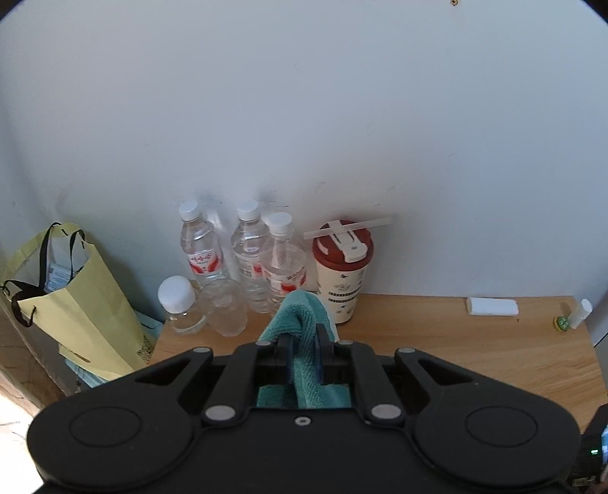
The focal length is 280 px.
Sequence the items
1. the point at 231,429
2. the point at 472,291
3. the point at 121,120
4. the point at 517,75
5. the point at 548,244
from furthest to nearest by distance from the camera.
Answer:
the point at 472,291 → the point at 548,244 → the point at 121,120 → the point at 517,75 → the point at 231,429

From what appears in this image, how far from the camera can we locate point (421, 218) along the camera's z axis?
431mm

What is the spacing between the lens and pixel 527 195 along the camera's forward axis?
0.363 meters

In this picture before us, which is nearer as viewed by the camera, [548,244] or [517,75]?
[517,75]

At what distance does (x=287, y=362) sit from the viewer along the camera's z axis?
4.01 inches

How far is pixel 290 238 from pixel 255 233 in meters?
0.055

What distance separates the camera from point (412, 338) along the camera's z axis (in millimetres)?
491

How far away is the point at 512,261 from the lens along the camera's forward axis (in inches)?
18.45

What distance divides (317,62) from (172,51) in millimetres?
198

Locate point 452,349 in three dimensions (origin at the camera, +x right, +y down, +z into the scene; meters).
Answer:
(0.273, 0.161, 0.465)

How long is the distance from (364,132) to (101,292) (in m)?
0.460

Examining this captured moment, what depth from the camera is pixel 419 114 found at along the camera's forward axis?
0.315 meters

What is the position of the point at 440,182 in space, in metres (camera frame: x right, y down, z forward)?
(0.200, -0.118, 0.381)

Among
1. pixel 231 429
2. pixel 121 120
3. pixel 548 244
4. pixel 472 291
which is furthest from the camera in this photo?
pixel 472 291

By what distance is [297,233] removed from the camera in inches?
18.28

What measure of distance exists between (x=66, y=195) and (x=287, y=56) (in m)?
0.551

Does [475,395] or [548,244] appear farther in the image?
[548,244]

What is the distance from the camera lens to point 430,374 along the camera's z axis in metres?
0.084

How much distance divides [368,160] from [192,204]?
0.278 metres

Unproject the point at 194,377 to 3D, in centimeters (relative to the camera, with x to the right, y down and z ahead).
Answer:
(-3.3, 3.5, 7.7)

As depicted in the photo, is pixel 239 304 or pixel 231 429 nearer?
pixel 231 429

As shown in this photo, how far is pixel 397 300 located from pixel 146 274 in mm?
570

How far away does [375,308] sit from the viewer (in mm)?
544
